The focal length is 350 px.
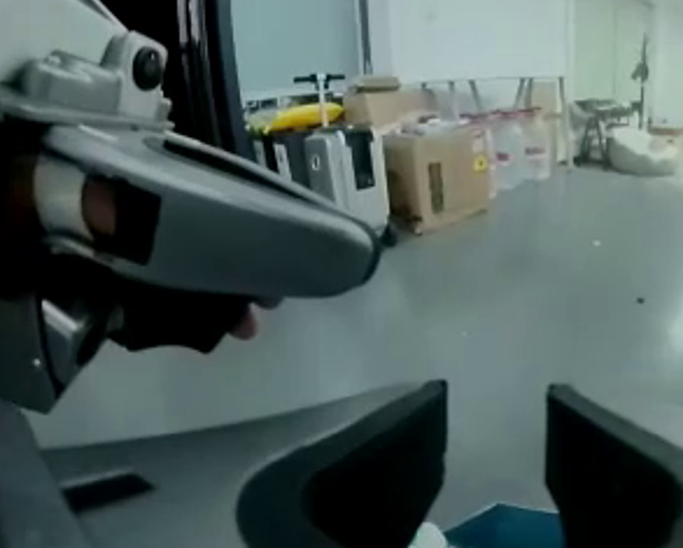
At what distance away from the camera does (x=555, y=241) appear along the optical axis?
135.3cm

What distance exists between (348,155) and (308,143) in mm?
231

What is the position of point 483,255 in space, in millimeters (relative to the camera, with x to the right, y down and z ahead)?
(584, -69, 1403)

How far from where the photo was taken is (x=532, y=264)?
1.23 meters

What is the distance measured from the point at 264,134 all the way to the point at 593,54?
407.9cm

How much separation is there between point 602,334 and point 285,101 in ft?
7.34

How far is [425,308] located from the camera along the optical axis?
117.1cm

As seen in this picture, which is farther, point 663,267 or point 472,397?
point 663,267

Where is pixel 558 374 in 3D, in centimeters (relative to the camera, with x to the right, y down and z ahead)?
(50.9, 27.4, 75.7)

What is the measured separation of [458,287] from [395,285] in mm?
244

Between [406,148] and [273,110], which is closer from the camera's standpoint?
[406,148]

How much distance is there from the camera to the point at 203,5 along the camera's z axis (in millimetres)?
1857

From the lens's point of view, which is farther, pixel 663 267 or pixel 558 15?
pixel 558 15

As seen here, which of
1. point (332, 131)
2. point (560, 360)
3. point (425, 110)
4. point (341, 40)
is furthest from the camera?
point (341, 40)

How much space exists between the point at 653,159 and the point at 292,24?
11.586 feet

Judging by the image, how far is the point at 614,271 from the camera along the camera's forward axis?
103.8 cm

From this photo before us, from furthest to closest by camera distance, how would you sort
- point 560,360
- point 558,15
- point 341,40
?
point 558,15 → point 341,40 → point 560,360

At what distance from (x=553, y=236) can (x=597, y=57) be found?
3.88 metres

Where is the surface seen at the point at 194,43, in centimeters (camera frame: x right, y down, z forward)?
(-108.7, -142.0, 216.3)

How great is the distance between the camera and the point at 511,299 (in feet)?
3.54

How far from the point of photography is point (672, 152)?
245.8 centimetres

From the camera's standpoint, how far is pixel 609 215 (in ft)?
4.75

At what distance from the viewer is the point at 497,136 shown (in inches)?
77.95
